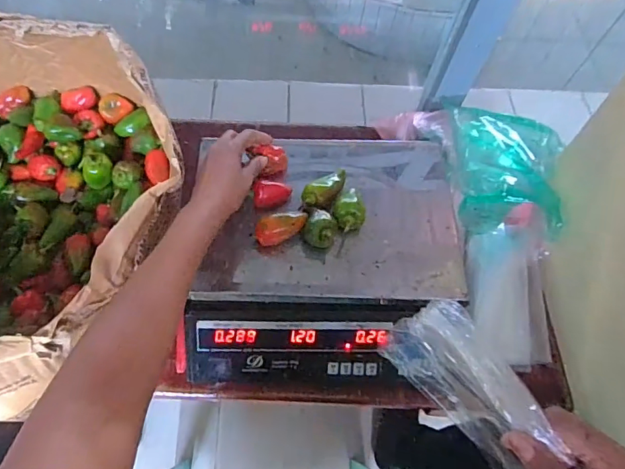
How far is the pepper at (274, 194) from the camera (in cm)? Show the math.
Opposite edges: (252, 194), (291, 194)
Actual size ~ 5.0 cm
Size in pixels = 291 - 252 = 39 px
Focal length ~ 460 px
Depth = focal length * actual size / size in pixels = 460 * 5.0 / 39 = 59.0 cm
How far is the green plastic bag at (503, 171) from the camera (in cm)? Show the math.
Opposite edges: (475, 108), (475, 234)
Actual size ~ 17.8 cm
Size in pixels = 234 - 108 = 126 px
Depth = focal length * actual size / size in pixels = 460 * 17.8 / 126 = 65.0 cm
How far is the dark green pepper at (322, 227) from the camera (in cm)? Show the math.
Opposite edges: (319, 209), (320, 250)
Actual size ~ 5.1 cm
Size in pixels = sqrt((320 - 319)**2 + (250 - 209)**2) = 41 px
Depth = focal length * actual size / size in pixels = 460 * 5.1 / 41 = 57.2 cm
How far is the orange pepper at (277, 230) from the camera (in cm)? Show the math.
Opposite edges: (254, 230), (304, 226)
Actual size ~ 6.1 cm
Size in pixels = sqrt((304 - 254)**2 + (230 - 226)**2) = 50 px
Depth = focal length * actual size / size in pixels = 460 * 6.1 / 50 = 56.1 cm
